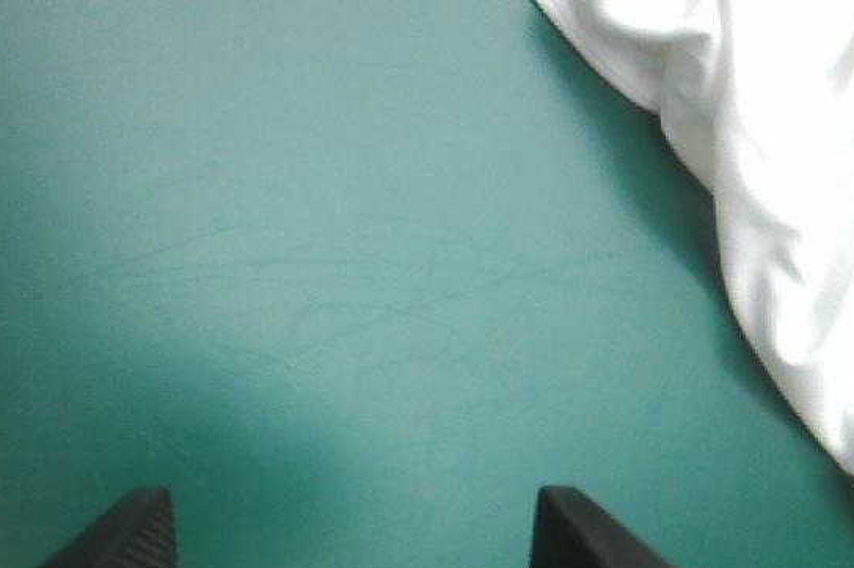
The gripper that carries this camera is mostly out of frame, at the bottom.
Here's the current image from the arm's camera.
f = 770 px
What planar nudge makes the fingers point straight at the cloth seen at (x=752, y=82)? Answer: 12.5 cm right and 6.0 cm up
Measured only along the gripper's pointing direction, how far away from the fingertips is the cloth seen at (x=752, y=82)? Answer: 15.6 cm
